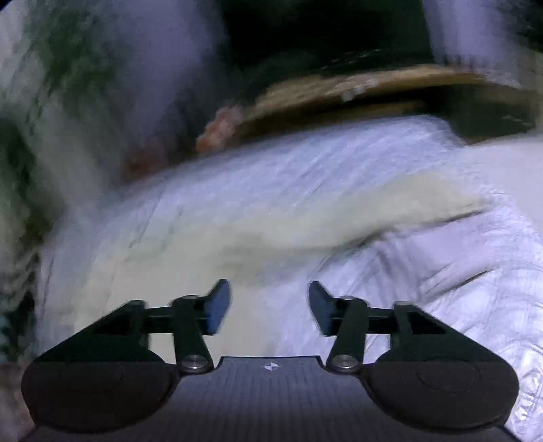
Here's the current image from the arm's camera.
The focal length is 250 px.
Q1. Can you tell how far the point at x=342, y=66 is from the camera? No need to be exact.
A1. Around 0.91 m

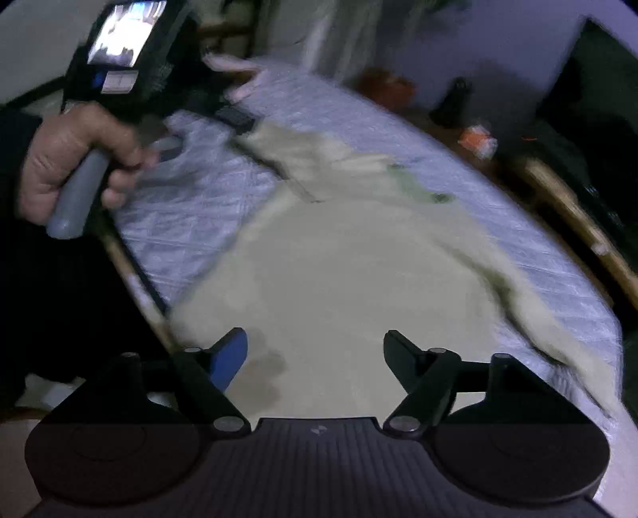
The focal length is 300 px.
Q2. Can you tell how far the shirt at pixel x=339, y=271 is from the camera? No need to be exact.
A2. Around 0.32 m

